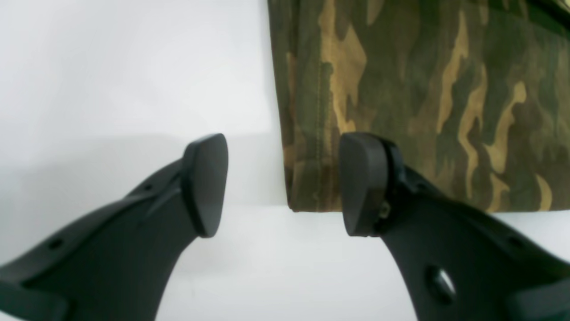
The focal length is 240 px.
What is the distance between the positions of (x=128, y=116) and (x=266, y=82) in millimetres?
95

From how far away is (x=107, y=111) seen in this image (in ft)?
0.53

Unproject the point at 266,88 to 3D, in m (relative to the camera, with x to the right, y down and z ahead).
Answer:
(-0.014, -0.044, 0.144)

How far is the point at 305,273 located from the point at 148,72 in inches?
6.29

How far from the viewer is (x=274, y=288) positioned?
5.97 inches

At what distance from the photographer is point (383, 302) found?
0.468 feet

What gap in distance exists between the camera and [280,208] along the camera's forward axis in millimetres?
148

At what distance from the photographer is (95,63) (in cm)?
15.9

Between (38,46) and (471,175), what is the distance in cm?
29.5

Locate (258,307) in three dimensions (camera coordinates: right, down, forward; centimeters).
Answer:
(-2.0, 9.2, 15.4)

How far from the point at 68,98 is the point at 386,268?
23.5cm

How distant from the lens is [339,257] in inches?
5.69

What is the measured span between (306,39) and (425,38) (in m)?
0.07

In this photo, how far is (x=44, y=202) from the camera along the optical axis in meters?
0.17

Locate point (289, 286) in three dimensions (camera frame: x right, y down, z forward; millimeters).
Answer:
(0, 77, 150)

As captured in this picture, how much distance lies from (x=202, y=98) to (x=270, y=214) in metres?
0.08

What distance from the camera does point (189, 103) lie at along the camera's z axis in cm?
15.1

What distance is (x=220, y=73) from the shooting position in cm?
14.7
